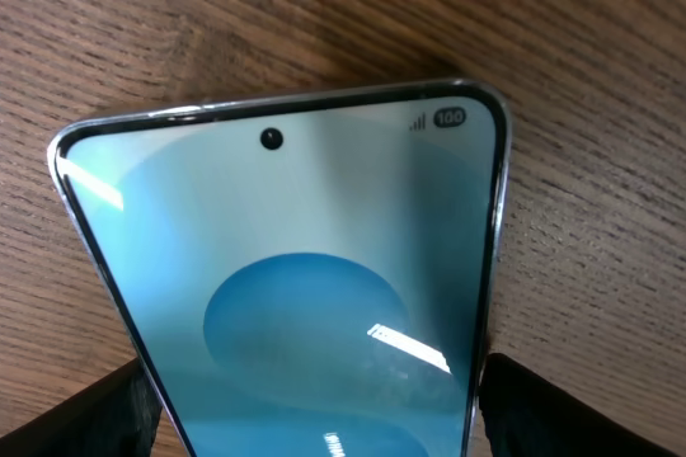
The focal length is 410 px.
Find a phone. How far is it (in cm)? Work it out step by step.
Pixel: (285, 216)
Opposite edges: (97, 267), (493, 267)
Span in the image = 493 − 97 = 396 px
Actual span ≈ 7.2 cm
Depth = focal length × actual span ÷ span in the image = 410 × 7.2 ÷ 396 = 7.5 cm
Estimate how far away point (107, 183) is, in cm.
6.6
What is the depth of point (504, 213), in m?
0.080
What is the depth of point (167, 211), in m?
0.068
